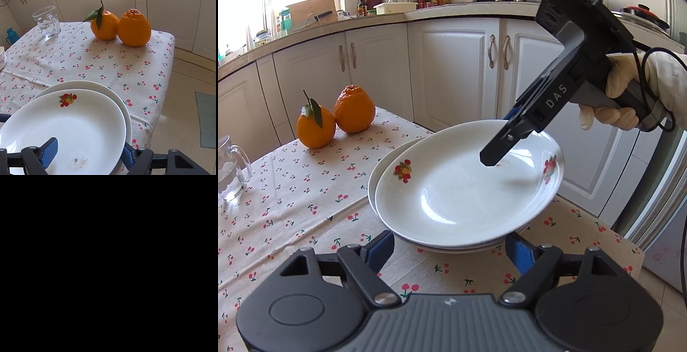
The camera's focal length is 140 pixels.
Operator: From the camera, how far is the desk at (x=160, y=56) in cm? Digits only.
Robot: 31.7
Operator: Give me the depth of pixel (x=70, y=13). [cm] Digits only.
Robot: 124.1
Operator: Does pixel (x=131, y=16) lie farther from the camera than pixel (x=199, y=92)? (Y/N)
Robot: N
